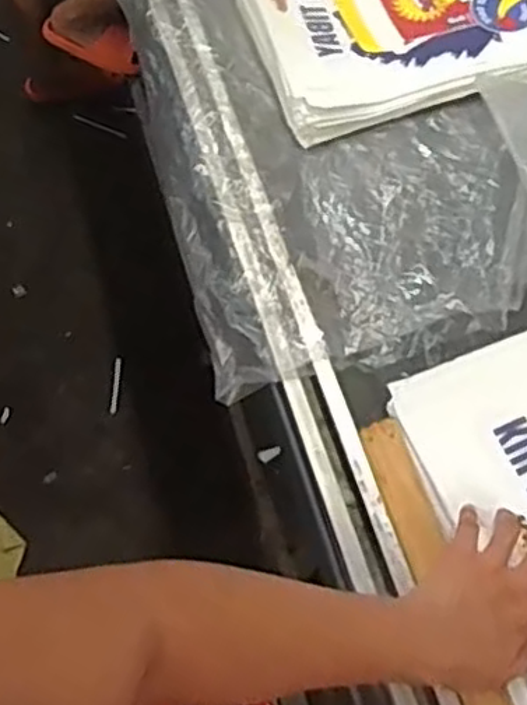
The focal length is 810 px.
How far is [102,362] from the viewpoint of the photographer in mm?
1663

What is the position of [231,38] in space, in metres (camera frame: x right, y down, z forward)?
(-0.039, -0.383, 0.940)

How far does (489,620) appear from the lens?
672mm

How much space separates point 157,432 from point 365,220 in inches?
33.07

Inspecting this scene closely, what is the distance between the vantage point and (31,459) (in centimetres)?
160.9

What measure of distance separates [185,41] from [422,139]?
303 mm

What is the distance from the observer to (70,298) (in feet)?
5.626

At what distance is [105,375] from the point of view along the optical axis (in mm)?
1656

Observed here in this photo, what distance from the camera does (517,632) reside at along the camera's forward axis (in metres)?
0.680

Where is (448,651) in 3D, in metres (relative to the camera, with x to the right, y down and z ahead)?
(0.129, 0.204, 0.637)

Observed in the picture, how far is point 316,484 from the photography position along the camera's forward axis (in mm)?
778

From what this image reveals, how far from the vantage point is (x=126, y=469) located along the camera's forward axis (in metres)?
1.577

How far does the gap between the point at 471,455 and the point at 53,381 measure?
42.26 inches

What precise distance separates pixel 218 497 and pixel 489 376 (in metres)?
0.824

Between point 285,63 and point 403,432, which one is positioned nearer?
point 403,432

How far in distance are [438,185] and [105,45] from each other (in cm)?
98.1

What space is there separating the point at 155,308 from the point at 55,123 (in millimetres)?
529

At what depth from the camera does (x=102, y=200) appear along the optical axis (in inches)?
69.39

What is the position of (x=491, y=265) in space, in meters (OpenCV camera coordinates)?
(0.235, -0.094, 0.850)
